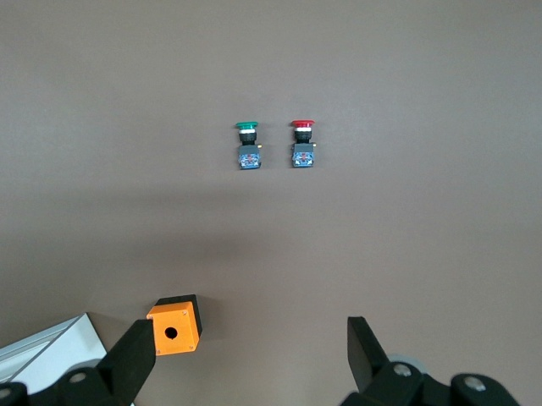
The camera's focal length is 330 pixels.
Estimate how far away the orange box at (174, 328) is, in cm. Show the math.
Physical span ≈ 9.8 cm
Endpoints: (170, 298), (178, 353)
Apparent span = √((178 − 170)² + (353 − 298)²) = 56 px
Depth = focal length × physical span ÷ apparent span = 330 × 9.8 ÷ 56 = 57.8 cm
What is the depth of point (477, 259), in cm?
60.9
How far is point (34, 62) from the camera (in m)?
0.552
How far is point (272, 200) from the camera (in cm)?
59.1
